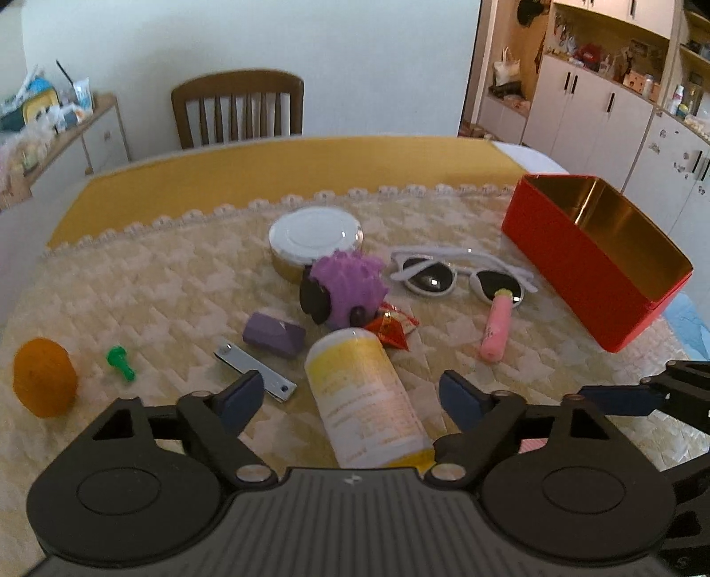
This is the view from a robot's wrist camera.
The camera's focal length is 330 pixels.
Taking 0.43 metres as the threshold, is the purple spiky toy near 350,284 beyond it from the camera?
No.

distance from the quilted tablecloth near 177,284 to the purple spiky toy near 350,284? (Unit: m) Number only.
0.149

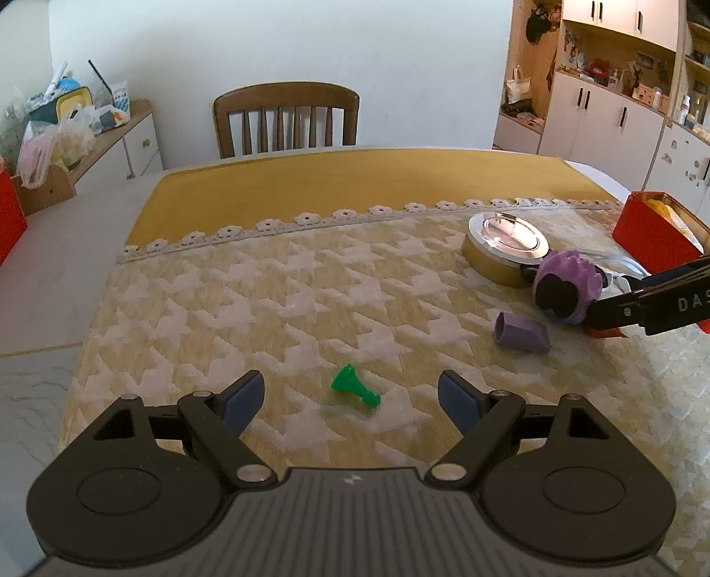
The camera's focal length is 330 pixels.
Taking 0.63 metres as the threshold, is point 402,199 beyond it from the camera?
No.

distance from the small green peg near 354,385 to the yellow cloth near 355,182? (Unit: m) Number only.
0.251

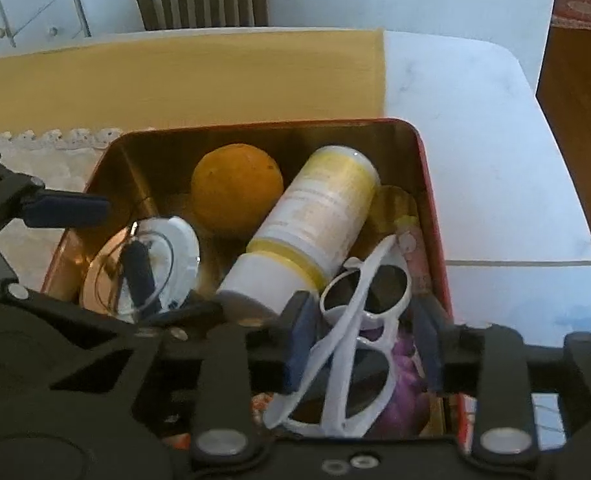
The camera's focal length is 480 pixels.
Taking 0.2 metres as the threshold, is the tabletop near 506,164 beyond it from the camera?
Yes.

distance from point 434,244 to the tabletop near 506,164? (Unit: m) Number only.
0.147

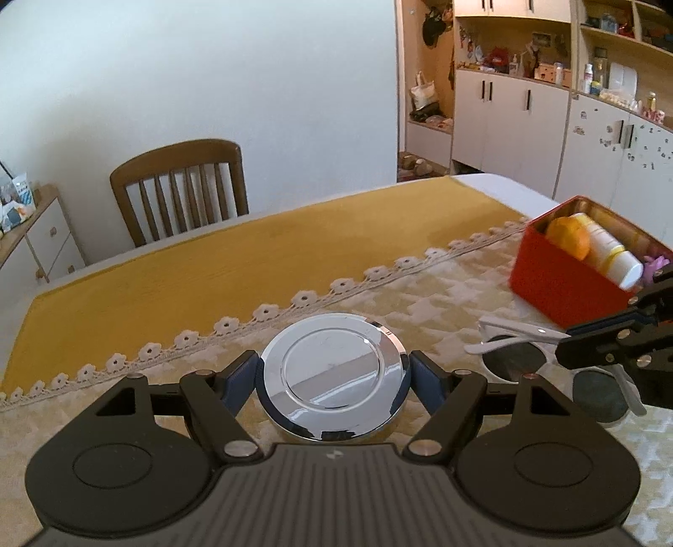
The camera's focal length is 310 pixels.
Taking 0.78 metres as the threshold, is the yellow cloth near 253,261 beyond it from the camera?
No.

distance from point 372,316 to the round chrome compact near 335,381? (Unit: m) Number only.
0.117

